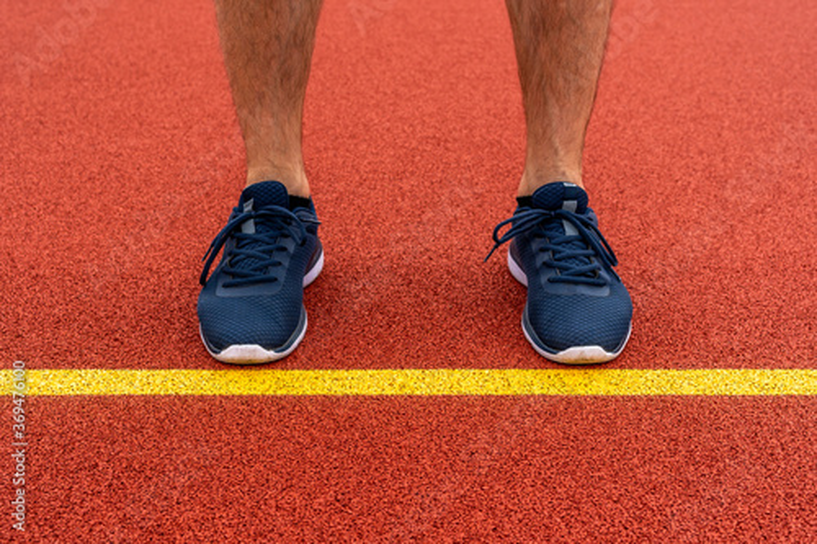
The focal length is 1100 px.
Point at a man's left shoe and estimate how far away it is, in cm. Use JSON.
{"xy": [566, 276], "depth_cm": 108.2}
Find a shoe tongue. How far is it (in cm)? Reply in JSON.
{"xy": [561, 196], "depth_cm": 111.4}
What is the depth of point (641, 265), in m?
1.206
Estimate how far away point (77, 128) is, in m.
1.466
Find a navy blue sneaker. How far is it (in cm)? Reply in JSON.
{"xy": [260, 276], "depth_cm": 107.9}
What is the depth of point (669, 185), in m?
1.351
